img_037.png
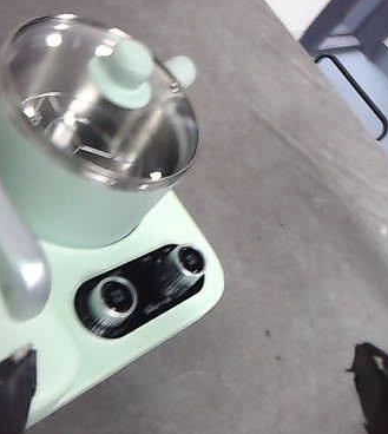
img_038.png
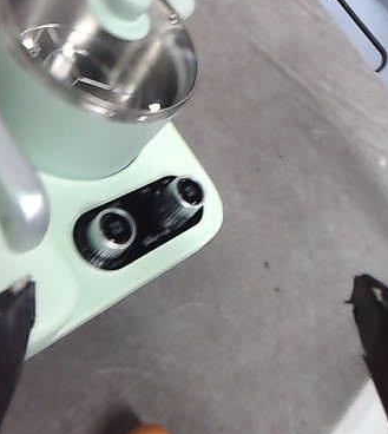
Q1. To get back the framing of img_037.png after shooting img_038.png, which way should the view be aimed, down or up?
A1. Up.

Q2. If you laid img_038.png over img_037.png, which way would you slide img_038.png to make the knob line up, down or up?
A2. Down.

